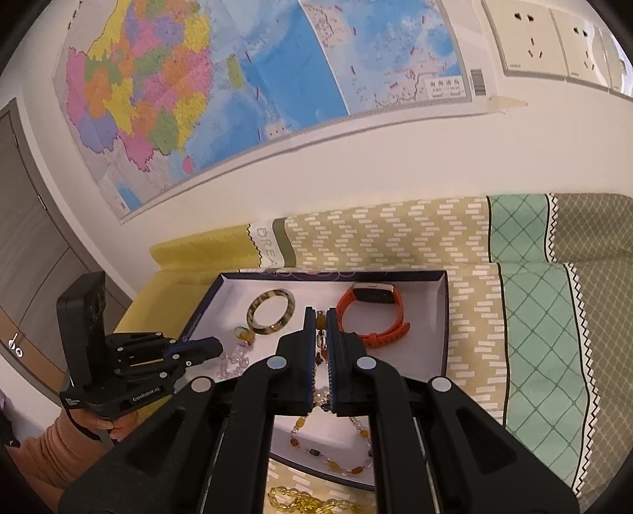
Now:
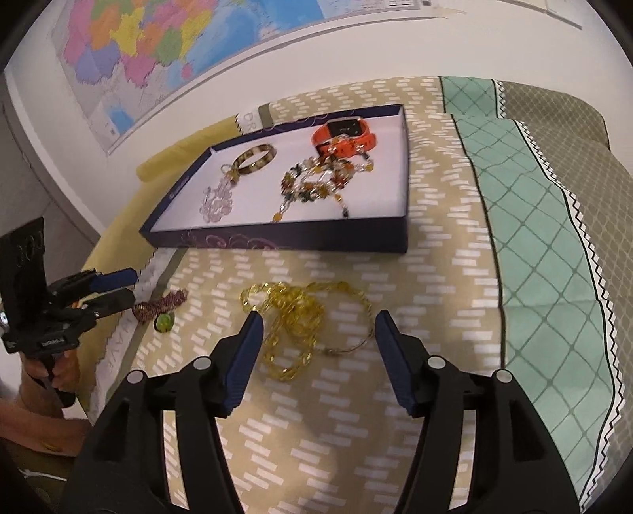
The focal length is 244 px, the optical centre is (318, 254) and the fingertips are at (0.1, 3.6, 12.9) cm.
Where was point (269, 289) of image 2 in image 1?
[294, 496]
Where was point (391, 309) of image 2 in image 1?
out of view
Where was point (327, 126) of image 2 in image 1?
[354, 292]
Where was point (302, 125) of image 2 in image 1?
[324, 278]
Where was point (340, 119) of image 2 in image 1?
[370, 285]
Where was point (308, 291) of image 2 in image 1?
[326, 505]
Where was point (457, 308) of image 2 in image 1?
out of view
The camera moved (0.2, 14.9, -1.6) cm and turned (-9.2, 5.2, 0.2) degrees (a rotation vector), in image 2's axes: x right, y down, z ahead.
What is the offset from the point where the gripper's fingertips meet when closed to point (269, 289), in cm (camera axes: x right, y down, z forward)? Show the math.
In image 1: (294, 496)
Lens distortion: too large to triangulate
Estimated depth ≈ 16.6 cm
Right of the camera = (x - centre x) * depth / focal length = (269 - 318) * 16.6 / 244 = -3.3 cm
Down from the camera = (y - centre y) * depth / focal length = (289 - 254) * 16.6 / 244 = 2.4 cm
From the fingertips = (right, down, depth) - fingertips = (-3.3, 2.4, 16.6) - (0.1, 3.6, 12.9) = (-3.4, -1.2, 3.7) cm
Between the fingers? no
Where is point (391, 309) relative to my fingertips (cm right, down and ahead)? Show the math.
In image 1: out of view, so can't triangulate
Estimated depth ≈ 12.8 cm
Right of the camera ≈ 4.0 cm
Down from the camera ≈ 3.0 cm
From the fingertips = (right, down, depth) - fingertips = (4.0, 3.0, 12.8) - (0.1, 3.6, 12.9) = (3.9, -0.6, -0.1) cm
Between the fingers? maybe
